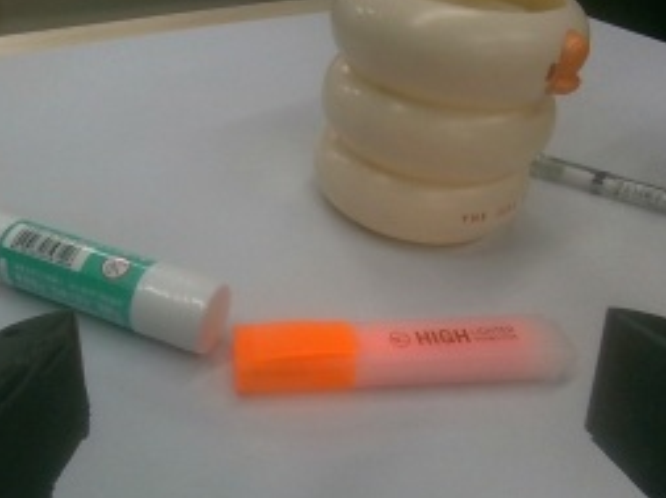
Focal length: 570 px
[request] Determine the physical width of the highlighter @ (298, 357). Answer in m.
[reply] 0.021 m
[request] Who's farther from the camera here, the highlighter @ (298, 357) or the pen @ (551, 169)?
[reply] The pen
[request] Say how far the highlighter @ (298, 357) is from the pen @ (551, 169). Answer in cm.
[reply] 21.1 cm
